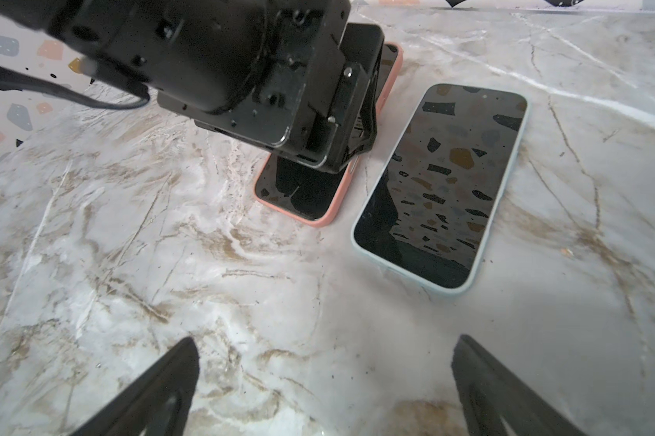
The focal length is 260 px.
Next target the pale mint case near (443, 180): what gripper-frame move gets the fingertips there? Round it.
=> 8 cm to the right / 2 cm up / 9 cm forward
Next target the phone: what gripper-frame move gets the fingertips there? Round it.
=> 1 cm to the left / 0 cm up / 12 cm forward
